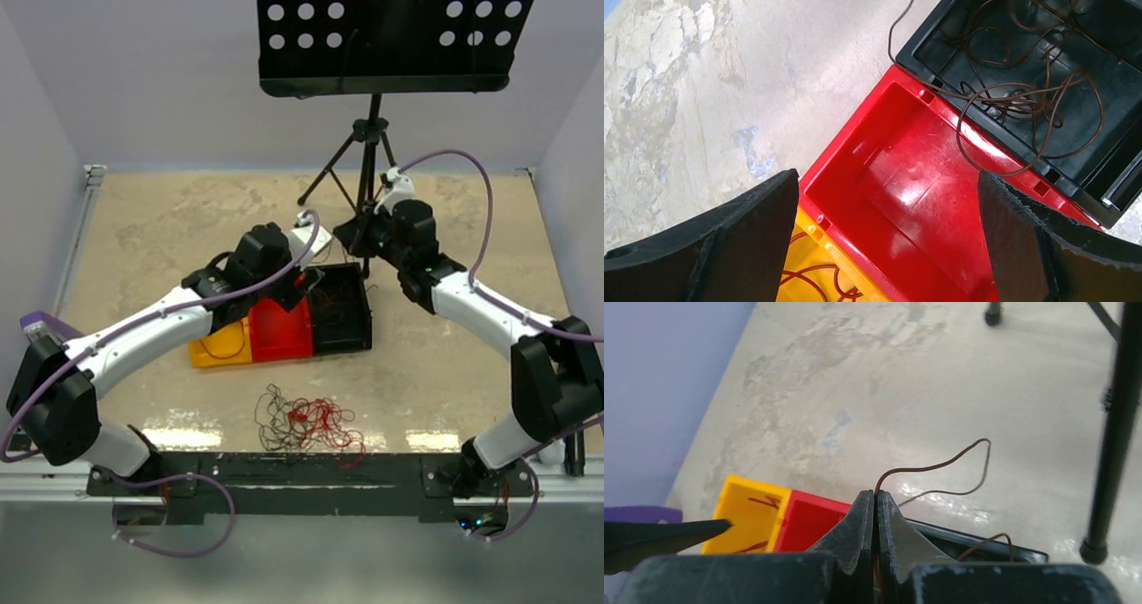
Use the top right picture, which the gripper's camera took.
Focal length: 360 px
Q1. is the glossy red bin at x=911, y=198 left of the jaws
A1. no

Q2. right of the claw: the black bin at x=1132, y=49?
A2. yes

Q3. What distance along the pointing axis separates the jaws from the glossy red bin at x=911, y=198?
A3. 0.074 m

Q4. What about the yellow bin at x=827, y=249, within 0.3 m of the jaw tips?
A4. yes

